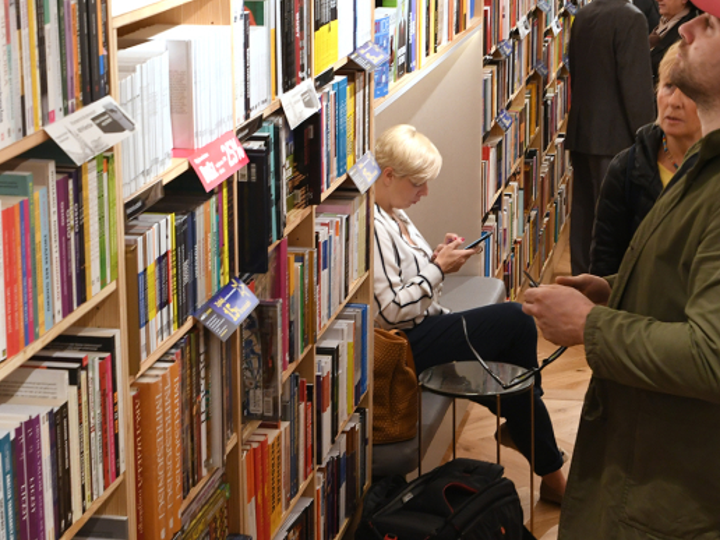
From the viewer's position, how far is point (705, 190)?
7.04 feet

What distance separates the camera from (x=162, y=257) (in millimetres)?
2694

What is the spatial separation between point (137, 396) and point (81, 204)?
51cm

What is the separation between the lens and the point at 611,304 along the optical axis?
7.67 feet

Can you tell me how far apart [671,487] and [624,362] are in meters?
0.25

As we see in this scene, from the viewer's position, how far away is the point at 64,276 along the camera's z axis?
2.28 meters

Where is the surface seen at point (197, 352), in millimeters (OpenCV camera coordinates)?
(-357, 181, 2954)

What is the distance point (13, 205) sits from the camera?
2090 mm

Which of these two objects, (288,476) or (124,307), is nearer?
(124,307)

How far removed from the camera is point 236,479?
3260 millimetres

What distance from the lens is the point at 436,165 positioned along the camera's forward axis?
4.70 meters

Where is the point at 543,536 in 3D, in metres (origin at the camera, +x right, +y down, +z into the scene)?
(0.65, 0.94, 4.72)

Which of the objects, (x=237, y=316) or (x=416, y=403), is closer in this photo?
(x=237, y=316)

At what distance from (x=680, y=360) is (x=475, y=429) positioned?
367 cm

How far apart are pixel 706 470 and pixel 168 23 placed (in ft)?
5.06

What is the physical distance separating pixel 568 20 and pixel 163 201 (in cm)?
698

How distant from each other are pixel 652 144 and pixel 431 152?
105 cm

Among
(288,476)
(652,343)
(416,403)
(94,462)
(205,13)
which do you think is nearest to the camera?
(652,343)

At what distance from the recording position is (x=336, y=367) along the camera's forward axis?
393 cm

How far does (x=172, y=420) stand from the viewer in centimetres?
277

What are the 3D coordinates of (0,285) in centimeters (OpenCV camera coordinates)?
(-55, 2, 208)

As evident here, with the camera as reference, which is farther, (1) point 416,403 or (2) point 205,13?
(1) point 416,403

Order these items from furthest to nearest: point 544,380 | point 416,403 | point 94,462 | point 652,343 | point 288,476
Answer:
point 544,380, point 416,403, point 288,476, point 94,462, point 652,343
